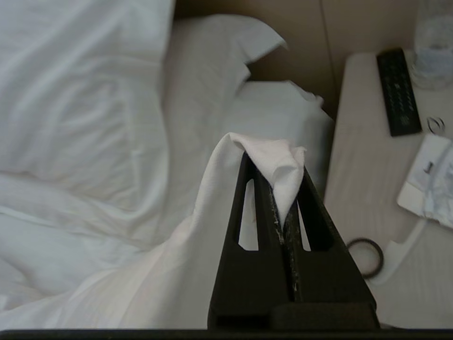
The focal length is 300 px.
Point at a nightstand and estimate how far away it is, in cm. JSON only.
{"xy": [372, 189], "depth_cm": 49.0}
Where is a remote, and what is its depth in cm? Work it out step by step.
Pixel: (398, 91)
Endpoints: (383, 95), (412, 89)
Span in pixels = √((412 − 383)² + (95 − 89)²) = 30 px
True span ≈ 5.0 cm
Depth = focal length × true span ÷ span in pixels = 300 × 5.0 ÷ 30 = 50.0 cm
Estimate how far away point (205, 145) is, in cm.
48.8
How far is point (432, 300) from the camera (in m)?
0.401
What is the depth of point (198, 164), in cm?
47.4
